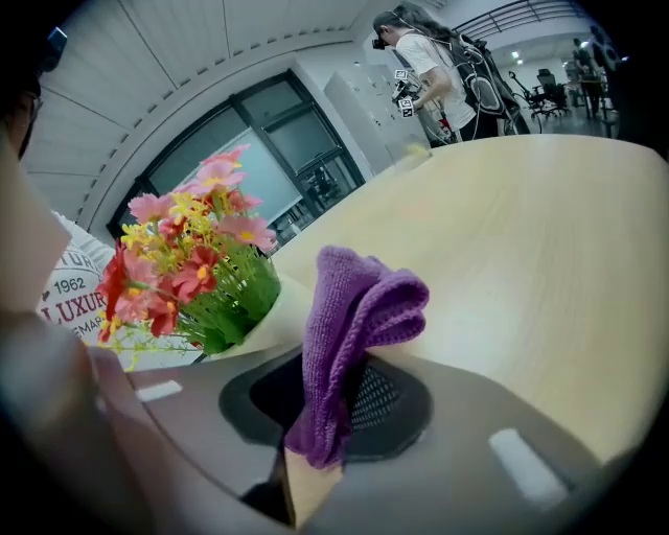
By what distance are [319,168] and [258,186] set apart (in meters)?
0.96

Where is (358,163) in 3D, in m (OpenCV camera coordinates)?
(0.453, -1.632, 2.213)

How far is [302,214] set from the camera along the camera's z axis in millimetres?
2356

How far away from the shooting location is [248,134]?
172.6 centimetres

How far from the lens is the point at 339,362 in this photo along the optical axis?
73 mm

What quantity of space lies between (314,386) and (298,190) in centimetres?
250.3

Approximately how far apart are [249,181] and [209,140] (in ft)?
3.11

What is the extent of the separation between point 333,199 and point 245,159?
4.867ft

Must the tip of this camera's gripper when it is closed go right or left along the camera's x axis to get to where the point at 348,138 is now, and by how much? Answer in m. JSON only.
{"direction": "right", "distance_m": 0.293}

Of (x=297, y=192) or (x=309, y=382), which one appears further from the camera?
(x=297, y=192)

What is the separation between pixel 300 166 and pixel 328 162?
47.0cm

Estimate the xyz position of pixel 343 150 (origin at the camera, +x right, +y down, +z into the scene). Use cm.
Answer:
(22.8, -187.5, 221.6)

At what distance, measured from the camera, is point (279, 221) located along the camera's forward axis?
2.27 m

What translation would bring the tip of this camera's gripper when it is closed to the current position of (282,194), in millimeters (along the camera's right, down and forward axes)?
(-688, -1129, 2085)

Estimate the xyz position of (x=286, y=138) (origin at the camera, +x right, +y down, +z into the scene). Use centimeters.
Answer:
(-62.7, -190.5, 192.1)

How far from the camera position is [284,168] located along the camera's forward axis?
2.04 metres

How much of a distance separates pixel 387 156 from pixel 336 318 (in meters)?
2.26

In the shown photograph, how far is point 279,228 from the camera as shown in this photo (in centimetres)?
230.5

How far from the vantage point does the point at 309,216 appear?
2.40 m

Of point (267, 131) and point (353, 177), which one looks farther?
point (353, 177)

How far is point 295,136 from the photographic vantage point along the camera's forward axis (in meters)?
1.95

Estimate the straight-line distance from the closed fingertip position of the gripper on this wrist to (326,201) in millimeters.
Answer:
2566

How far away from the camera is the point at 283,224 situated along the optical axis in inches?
90.76

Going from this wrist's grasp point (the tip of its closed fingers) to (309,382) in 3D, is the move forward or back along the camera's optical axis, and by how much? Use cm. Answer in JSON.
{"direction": "back", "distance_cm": 3.4}
